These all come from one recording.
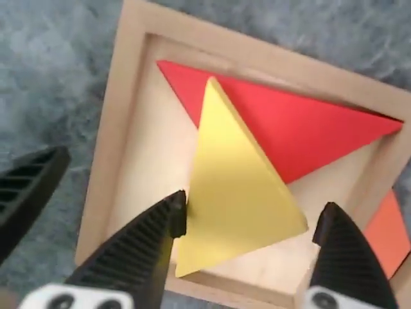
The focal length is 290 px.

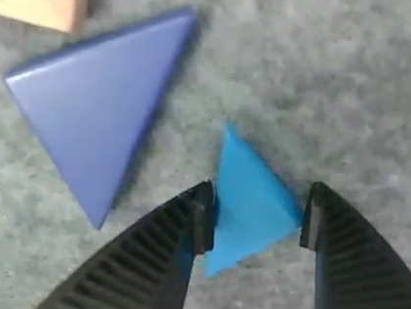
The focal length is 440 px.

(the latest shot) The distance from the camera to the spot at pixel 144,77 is 11 cm.
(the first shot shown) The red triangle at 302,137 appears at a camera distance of 12 cm.
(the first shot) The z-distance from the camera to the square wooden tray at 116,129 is 13 cm.
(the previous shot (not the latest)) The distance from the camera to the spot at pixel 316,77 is 11 cm.
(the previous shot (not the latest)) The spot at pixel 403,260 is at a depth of 14 cm.
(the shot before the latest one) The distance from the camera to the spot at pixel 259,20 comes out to 11 cm.
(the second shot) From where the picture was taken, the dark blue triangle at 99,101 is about 11 cm away.
